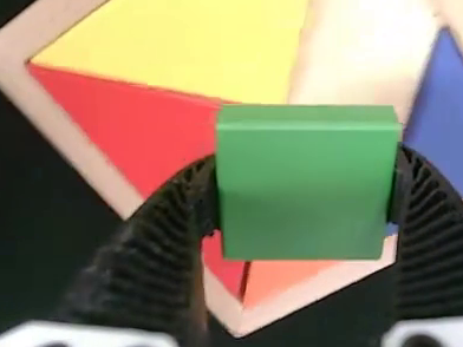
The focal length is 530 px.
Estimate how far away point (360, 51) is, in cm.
14.5
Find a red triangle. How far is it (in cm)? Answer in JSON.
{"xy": [150, 132], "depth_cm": 15.0}
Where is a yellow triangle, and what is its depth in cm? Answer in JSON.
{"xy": [208, 26], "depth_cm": 13.8}
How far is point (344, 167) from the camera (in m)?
0.117
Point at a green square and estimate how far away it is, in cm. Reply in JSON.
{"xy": [302, 171], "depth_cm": 11.8}
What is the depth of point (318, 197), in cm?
12.1
